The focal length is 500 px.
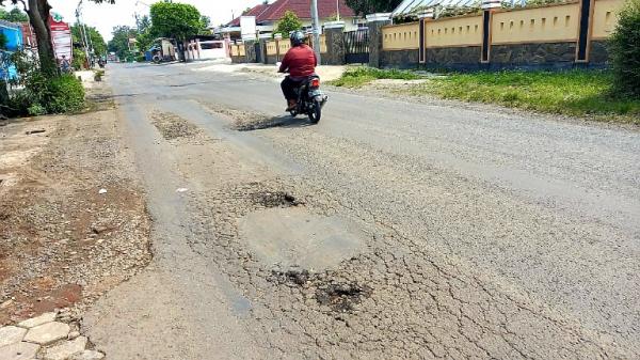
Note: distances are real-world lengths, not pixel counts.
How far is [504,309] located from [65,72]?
22.1m

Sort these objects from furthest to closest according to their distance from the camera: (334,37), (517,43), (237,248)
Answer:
1. (334,37)
2. (517,43)
3. (237,248)

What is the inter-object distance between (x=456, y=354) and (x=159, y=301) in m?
1.92

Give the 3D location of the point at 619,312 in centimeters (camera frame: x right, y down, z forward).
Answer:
(173, 76, 287)

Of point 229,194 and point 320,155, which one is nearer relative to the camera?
point 229,194

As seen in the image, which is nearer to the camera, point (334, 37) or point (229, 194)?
point (229, 194)

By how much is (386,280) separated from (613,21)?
523 inches

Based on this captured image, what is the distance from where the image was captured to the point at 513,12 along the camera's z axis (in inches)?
651

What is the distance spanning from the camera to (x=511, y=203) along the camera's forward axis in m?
4.66

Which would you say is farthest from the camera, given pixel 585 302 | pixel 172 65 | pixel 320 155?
pixel 172 65

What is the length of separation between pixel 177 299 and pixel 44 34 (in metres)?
16.5

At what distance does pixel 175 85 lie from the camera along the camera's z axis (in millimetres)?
23250

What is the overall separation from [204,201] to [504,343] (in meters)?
3.51

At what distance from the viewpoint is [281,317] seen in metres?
3.02

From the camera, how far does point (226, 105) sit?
45.1 ft

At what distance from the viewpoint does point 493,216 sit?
438cm

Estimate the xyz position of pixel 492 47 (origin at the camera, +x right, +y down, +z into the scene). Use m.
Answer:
(6.06, -4.65, 17.47)

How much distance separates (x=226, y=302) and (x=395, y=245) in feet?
4.61

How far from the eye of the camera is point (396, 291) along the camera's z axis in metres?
3.24

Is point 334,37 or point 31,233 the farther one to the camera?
point 334,37

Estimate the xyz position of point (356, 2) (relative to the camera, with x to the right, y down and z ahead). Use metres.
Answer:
(2.72, -13.10, 36.72)

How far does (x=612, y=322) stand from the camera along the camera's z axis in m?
2.78

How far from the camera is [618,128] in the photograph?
304 inches
